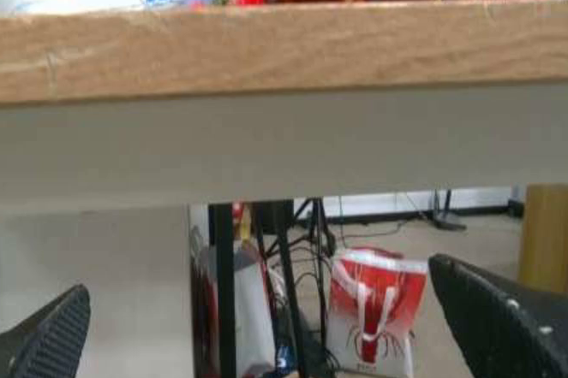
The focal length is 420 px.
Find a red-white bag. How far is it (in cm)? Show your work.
Location: (377, 287)
Endpoints: (329, 307), (414, 317)
Size in pixels = sqrt((414 - 329)**2 + (317 - 307)**2) = 86 px
Physical size ~ 26.2 cm
Distance from the camera = focal length * physical size / size in pixels = 420 * 26.2 / 86 = 128.0 cm
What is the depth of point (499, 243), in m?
2.56
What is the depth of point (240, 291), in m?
1.11
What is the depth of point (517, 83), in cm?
14.6
